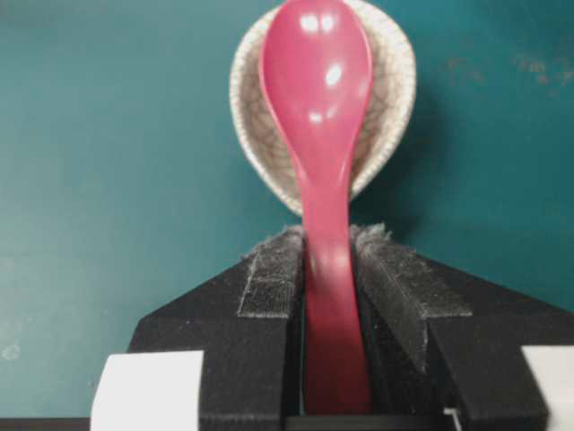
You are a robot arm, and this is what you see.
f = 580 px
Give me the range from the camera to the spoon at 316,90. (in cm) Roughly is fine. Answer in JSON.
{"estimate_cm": 20}
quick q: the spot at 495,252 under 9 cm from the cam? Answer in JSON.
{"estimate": false}
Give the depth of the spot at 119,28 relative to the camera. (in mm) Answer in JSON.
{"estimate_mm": 252}
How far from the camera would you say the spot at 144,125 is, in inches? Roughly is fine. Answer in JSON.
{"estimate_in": 9}
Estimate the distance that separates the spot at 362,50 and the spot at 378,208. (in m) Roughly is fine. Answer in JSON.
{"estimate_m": 0.05}
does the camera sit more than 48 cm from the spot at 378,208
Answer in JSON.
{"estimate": false}
